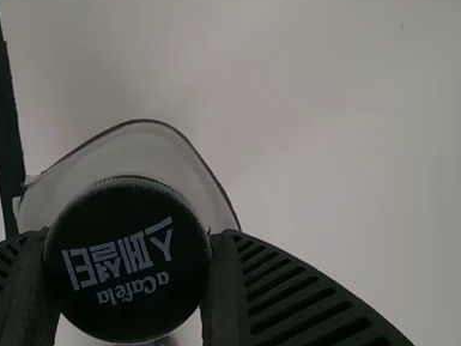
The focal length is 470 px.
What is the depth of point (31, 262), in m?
0.107
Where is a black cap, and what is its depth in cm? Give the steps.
Pixel: (128, 254)
Opposite edges: (86, 190), (169, 330)
Size in the image = √((169 - 86)² + (330 - 190)²) = 163 px
Physical size ≈ 3.9 cm
Depth = focal length × physical size / size in the image = 470 × 3.9 / 163 = 11.2 cm
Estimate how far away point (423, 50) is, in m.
0.309
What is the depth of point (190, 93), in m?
0.304
